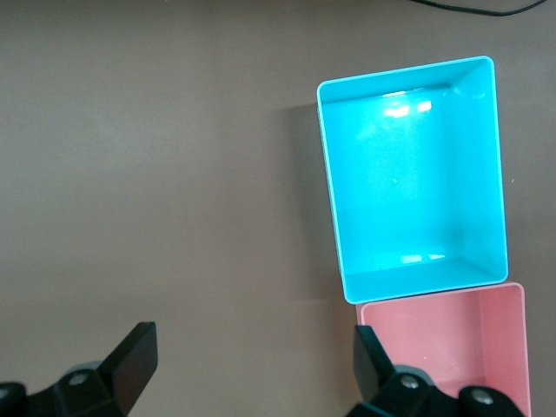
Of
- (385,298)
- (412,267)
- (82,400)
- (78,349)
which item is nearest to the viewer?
(82,400)

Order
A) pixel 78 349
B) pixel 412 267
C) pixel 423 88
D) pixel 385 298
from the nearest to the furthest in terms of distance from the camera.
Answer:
1. pixel 385 298
2. pixel 423 88
3. pixel 412 267
4. pixel 78 349

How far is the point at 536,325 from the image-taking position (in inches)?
23.58

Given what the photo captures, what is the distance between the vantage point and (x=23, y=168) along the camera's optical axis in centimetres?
57.9

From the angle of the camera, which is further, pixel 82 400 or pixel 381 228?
pixel 381 228

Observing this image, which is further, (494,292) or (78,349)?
(78,349)

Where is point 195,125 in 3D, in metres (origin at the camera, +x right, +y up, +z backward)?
(-0.142, 0.142, -0.565)

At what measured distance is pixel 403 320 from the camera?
1.963 feet

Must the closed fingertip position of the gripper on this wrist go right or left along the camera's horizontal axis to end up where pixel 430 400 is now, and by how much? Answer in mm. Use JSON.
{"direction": "right", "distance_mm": 55}

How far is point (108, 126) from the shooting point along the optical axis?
56.7 centimetres

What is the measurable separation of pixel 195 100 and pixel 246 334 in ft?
1.385

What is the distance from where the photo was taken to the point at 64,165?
578 mm

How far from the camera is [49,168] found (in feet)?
1.899

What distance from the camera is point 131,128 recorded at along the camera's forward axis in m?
0.567

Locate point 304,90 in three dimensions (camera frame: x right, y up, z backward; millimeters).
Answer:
(40, 196, -554)

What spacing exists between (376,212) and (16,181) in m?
0.629

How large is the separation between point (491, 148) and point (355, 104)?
0.211 m

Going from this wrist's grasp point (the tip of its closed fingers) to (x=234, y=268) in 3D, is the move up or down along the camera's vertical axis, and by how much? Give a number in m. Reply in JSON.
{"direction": "down", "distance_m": 0.045}

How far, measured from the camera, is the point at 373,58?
545 mm

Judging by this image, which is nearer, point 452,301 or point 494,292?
point 494,292

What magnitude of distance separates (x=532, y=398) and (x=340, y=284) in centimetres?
41.9

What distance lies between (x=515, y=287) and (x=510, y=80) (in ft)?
1.089

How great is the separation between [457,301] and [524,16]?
1.573 feet

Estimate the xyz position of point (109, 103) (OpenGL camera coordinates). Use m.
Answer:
(-0.288, 0.179, -0.562)

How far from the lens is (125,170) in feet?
1.893

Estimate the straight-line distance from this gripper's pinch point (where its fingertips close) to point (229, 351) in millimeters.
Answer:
503

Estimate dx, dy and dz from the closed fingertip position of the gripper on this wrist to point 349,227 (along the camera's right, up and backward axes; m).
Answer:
(0.131, 0.030, -0.420)
